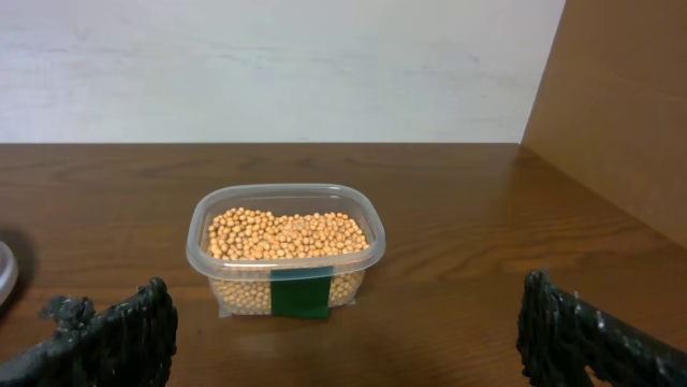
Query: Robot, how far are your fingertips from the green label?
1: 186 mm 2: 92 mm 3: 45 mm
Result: 1
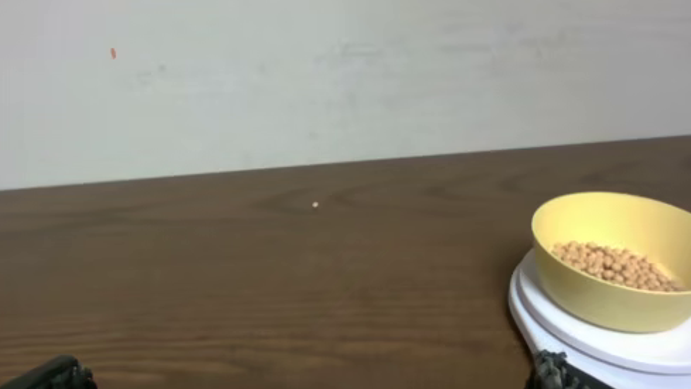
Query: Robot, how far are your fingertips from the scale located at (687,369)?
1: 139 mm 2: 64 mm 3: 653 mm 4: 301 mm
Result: 4
